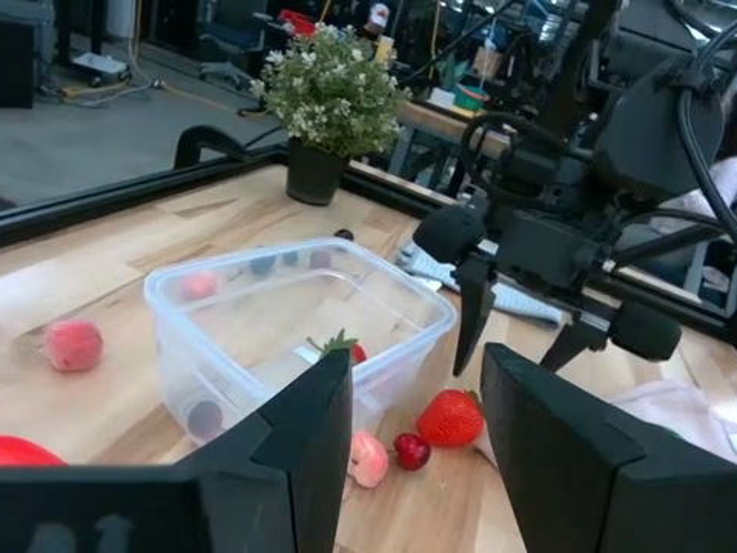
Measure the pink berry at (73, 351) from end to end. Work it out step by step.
True span ~ 3.0 cm
Edges: (73, 320), (73, 370)
Span in pixels = 370 - 320 = 50 px
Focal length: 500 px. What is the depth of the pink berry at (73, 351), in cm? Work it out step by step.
Depth = focal length * true span / span in pixels = 500 * 3.0 / 50 = 30.0 cm
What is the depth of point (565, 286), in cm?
30.8
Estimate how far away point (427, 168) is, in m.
3.032
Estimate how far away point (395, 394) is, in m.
0.334
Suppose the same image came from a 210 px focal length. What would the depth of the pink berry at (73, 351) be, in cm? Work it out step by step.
Depth = focal length * true span / span in pixels = 210 * 3.0 / 50 = 12.6 cm
